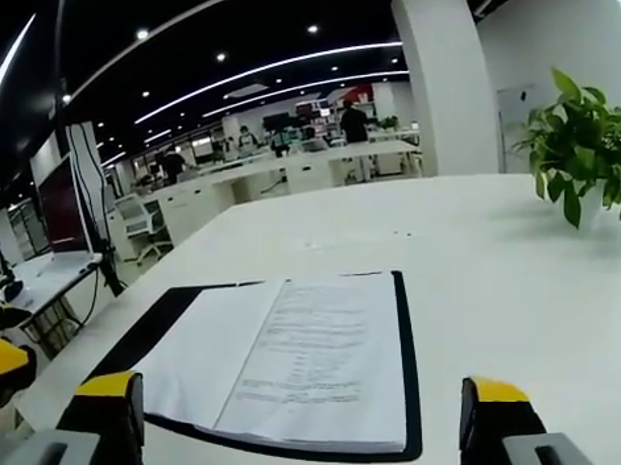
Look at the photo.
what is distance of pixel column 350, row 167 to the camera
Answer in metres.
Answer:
Approximately 4.753 m
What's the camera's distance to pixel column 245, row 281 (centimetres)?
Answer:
Approximately 52.4 cm
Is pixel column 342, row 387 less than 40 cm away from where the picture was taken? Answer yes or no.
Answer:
Yes
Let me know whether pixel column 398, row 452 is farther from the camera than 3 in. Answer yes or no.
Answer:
Yes
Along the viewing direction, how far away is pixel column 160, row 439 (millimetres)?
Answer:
Approximately 206 mm
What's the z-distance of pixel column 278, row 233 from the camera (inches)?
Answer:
Approximately 29.7 in
